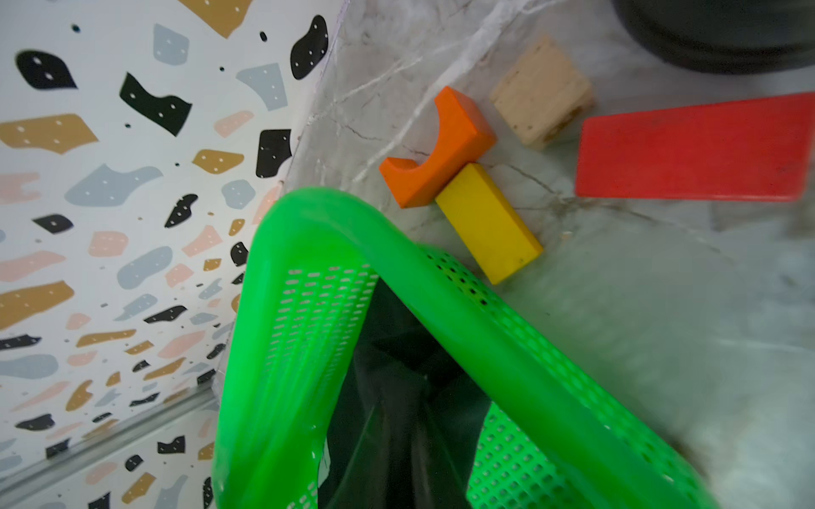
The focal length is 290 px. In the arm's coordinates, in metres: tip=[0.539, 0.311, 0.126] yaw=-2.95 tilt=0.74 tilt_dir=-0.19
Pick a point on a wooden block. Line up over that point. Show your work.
Wooden block: at (502, 244)
Spot straight below the gripper: (512, 315)
Error right in the picture ≈ -0.004 m
Error up in the picture ≈ 0.042 m
Picture right, in the arm's axes = (cos(yaw), sin(yaw)) = (cos(-2.95), sin(-2.95)) = (-0.982, -0.190)
Picture up, in the arm's axes = (-sin(yaw), cos(yaw)) = (0.190, -0.982)
Move = error right · picture right + error up · picture up = -0.004 · (-0.982, -0.190) + 0.042 · (0.190, -0.982) = (0.012, -0.040) m
New position = tip + move = (0.539, 0.311) + (0.012, -0.040) = (0.551, 0.271) m
Length of the move = √(0.012² + (-0.040)²) = 0.042 m
Lined up before the move (within 0.02 m)? 0.042 ≥ 0.02, so no
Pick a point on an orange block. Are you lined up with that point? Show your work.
Orange block: at (414, 181)
Spot straight below the gripper: (512, 315)
Error right in the picture ≈ -0.050 m
Error up in the picture ≈ 0.072 m
Picture right, in the arm's axes = (cos(yaw), sin(yaw)) = (cos(-2.95), sin(-2.95)) = (-0.982, -0.190)
Picture up, in the arm's axes = (-sin(yaw), cos(yaw)) = (0.190, -0.982)
Move = error right · picture right + error up · picture up = -0.050 · (-0.982, -0.190) + 0.072 · (0.190, -0.982) = (0.063, -0.061) m
New position = tip + move = (0.539, 0.311) + (0.063, -0.061) = (0.602, 0.250) m
Length of the move = √(0.063² + (-0.061)²) = 0.088 m
Lined up (within 0.02 m)? 0.088 ≥ 0.02, so no
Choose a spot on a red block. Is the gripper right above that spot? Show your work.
Red block: at (728, 151)
Spot straight below the gripper: (512, 315)
Error right in the picture ≈ 0.071 m
Error up in the picture ≈ 0.080 m
Picture right, in the arm's axes = (cos(yaw), sin(yaw)) = (cos(-2.95), sin(-2.95)) = (-0.982, -0.190)
Picture up, in the arm's axes = (-sin(yaw), cos(yaw)) = (0.190, -0.982)
Move = error right · picture right + error up · picture up = 0.071 · (-0.982, -0.190) + 0.080 · (0.190, -0.982) = (-0.055, -0.092) m
New position = tip + move = (0.539, 0.311) + (-0.055, -0.092) = (0.484, 0.219) m
Length of the move = √((-0.055)² + (-0.092)²) = 0.107 m
Lined up (within 0.02 m)? 0.107 ≥ 0.02, so no
